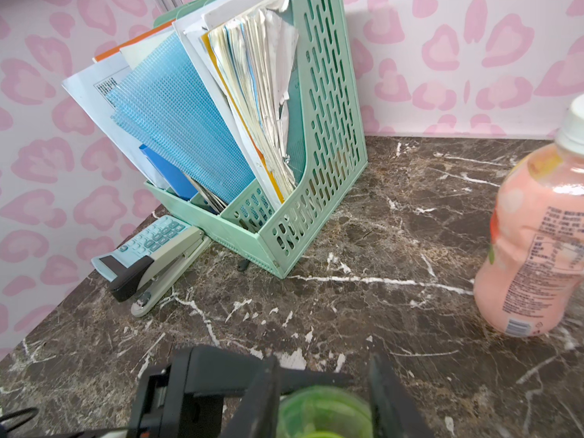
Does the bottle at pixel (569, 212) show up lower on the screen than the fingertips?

No.

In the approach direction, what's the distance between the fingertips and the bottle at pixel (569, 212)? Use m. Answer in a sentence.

The bottle at pixel (569, 212) is 0.068 meters ahead.

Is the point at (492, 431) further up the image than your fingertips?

No.

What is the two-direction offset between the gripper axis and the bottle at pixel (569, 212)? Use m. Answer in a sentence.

Go 0.134 meters to the right and 0.029 meters up.

